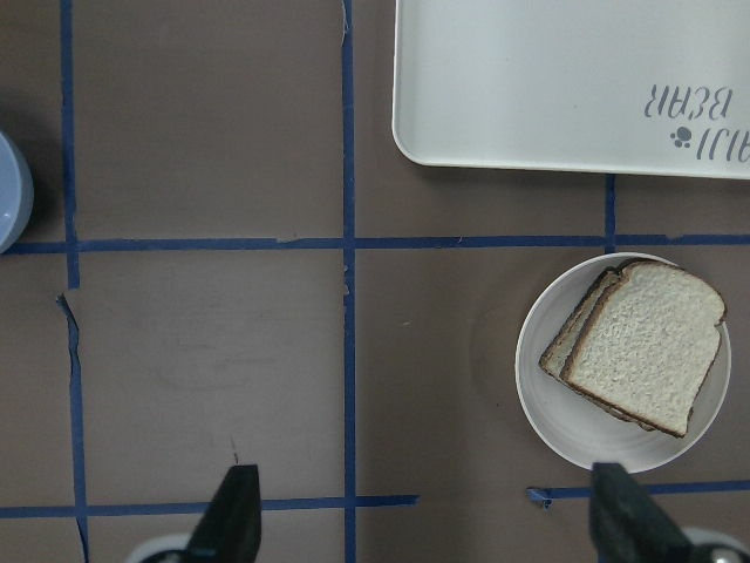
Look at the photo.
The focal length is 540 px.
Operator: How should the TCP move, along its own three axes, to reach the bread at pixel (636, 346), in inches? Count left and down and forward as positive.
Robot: [-8.3, 1.3, 12.3]
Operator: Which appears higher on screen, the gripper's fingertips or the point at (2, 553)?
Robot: The gripper's fingertips.
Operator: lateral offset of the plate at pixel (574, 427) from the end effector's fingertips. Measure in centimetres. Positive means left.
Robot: -16.7
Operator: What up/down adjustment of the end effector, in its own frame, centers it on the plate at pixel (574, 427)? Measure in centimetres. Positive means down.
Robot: 11.4
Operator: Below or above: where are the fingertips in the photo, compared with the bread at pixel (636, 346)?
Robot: Below.
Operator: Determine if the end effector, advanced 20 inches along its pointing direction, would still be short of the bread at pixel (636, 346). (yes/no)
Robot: No.
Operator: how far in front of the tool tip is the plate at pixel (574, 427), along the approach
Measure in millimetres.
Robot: 333
